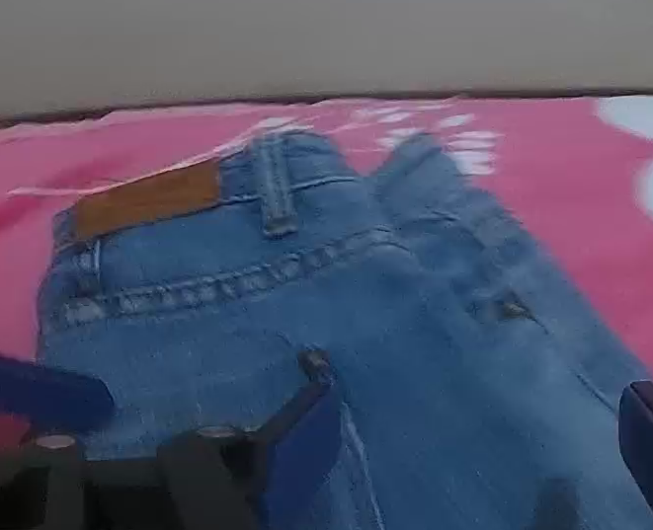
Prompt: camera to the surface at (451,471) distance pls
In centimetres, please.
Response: About 22.4 cm

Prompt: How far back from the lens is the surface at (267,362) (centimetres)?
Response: About 25.4 cm

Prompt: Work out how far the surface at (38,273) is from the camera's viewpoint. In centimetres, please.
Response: About 32.9 cm

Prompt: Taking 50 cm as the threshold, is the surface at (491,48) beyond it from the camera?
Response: Yep

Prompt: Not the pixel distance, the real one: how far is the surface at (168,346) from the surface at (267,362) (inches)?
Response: About 1.4 in

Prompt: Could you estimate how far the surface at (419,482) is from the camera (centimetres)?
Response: About 22.3 cm

